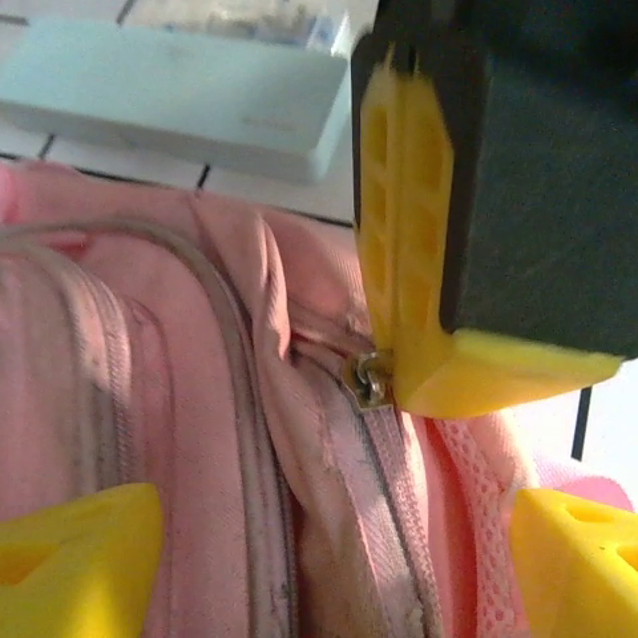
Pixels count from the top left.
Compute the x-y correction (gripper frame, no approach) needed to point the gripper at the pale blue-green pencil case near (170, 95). left 3.3 inches and up 2.3 inches
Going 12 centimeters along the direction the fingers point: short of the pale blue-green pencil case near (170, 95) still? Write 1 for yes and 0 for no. 1
